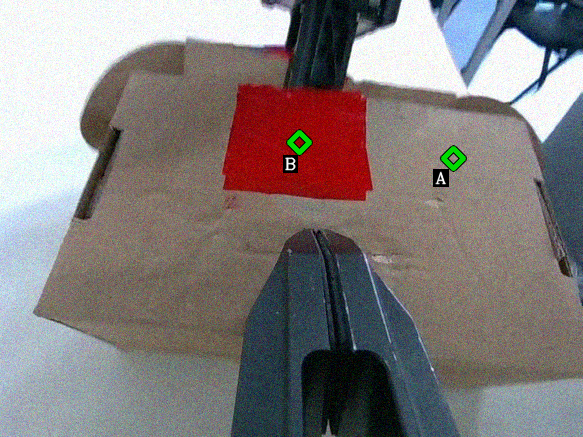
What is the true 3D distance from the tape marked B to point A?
5.5 cm
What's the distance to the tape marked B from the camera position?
12.4 cm
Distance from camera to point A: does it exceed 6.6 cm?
yes
